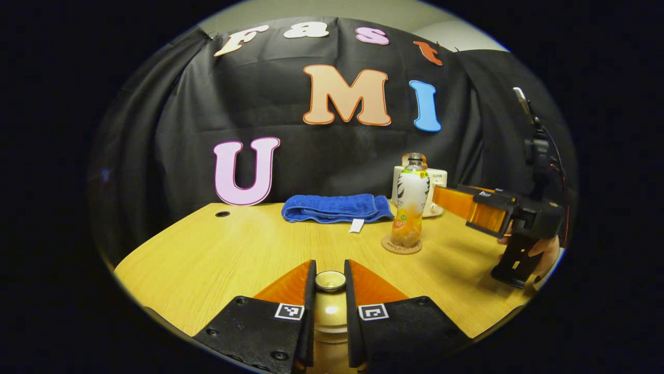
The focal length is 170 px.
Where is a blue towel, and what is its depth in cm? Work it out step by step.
Position in the image: (328, 209)
Edges: (282, 209), (389, 207)
Span in the image = sqrt((389 - 282)^2 + (209 - 207)^2) = 107 px
Actual span: about 34.4 cm
Depth = focal length * actual span / span in the image = 170 * 34.4 / 107 = 54.7 cm
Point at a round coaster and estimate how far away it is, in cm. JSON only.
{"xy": [395, 248], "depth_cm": 29.4}
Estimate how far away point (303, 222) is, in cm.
45.6
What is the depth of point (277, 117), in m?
0.563
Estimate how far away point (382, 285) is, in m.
0.099
